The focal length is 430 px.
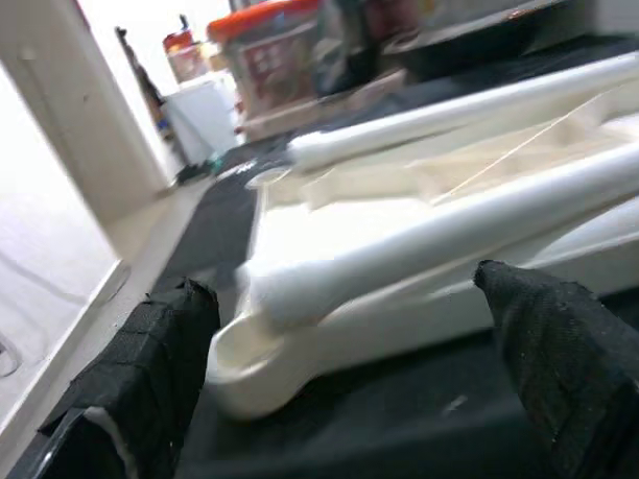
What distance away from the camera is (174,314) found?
0.267ft

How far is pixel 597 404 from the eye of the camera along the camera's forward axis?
0.065 meters

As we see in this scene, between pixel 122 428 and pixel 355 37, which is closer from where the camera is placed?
pixel 122 428

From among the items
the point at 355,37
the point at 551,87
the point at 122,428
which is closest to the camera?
the point at 122,428

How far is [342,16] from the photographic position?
3.666 ft

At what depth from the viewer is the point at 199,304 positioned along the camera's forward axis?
91mm

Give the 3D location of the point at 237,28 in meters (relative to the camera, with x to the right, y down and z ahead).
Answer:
(-0.217, -0.558, 1.121)

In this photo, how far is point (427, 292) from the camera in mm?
209

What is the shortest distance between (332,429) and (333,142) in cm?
32.6

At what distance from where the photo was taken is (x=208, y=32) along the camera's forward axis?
3.701ft

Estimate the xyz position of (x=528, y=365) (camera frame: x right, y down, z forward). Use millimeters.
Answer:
(42, 25, 84)

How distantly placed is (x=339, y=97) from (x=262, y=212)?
2.612 feet

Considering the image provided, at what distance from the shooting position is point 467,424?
0.622 ft

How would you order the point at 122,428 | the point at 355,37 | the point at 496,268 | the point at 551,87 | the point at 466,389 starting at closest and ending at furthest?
the point at 122,428 < the point at 496,268 < the point at 466,389 < the point at 551,87 < the point at 355,37

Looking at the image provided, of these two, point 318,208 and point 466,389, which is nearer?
point 466,389

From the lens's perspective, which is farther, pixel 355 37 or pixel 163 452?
pixel 355 37

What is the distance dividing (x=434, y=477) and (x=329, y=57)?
1.135 m

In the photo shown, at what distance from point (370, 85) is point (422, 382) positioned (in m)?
1.061

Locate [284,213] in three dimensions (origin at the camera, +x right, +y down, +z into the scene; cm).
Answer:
(-3.7, -2.8, 45.4)

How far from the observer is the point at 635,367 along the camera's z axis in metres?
0.060

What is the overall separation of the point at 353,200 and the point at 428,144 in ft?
0.331

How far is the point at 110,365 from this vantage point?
68 millimetres

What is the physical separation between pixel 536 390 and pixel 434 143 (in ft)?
1.288
